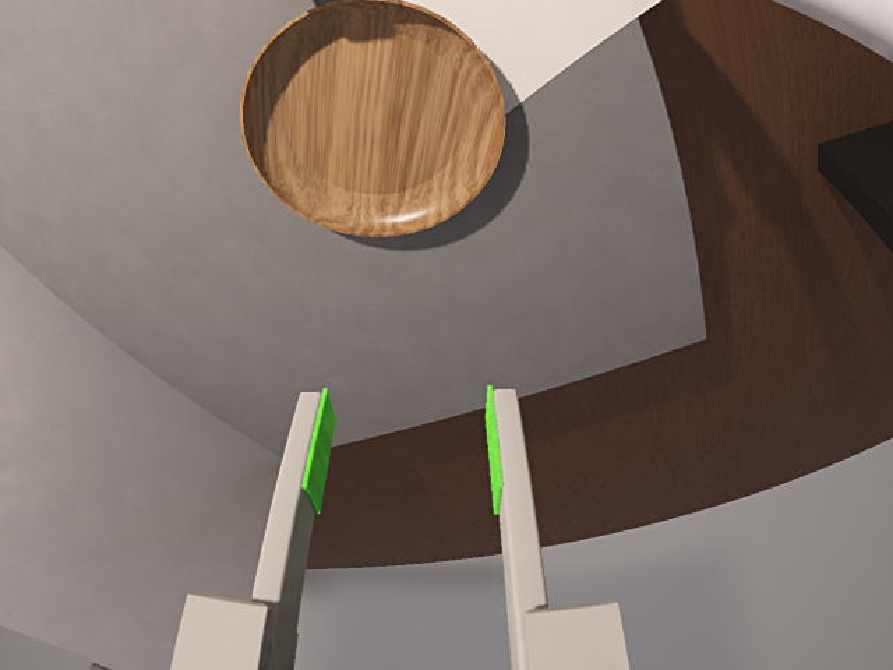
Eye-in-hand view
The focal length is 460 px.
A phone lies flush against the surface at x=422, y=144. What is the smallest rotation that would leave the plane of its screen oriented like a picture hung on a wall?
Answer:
90 deg
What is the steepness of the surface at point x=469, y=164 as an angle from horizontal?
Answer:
30 deg
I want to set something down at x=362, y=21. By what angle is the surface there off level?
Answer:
23 deg
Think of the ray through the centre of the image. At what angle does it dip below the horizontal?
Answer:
41 deg
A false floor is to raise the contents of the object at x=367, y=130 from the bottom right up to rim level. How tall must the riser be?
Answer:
1 inch
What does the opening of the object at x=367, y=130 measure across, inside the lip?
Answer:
9 inches
